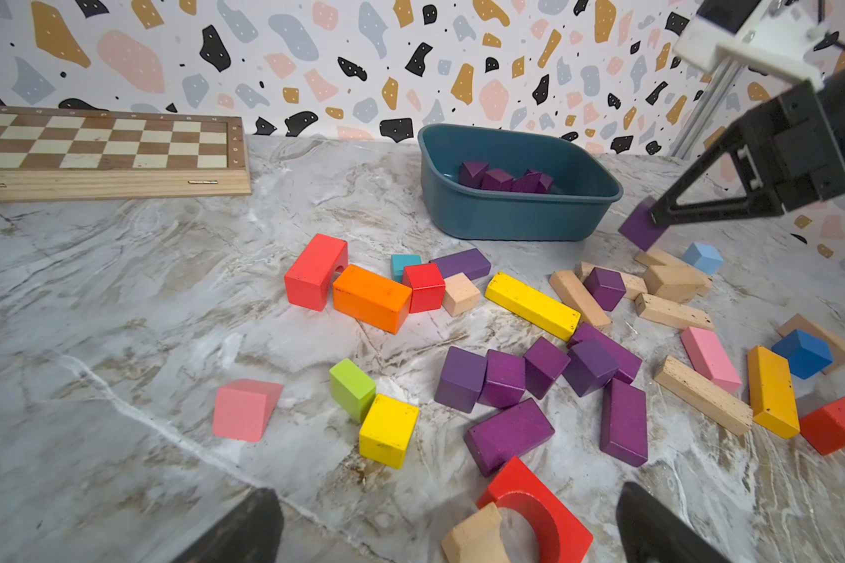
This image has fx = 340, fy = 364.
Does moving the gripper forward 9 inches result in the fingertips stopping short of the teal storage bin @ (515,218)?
yes
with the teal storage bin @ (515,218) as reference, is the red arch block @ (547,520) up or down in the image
down
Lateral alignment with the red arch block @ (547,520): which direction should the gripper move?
right
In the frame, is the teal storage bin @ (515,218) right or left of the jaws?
right
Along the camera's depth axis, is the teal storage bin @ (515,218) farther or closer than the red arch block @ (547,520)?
farther
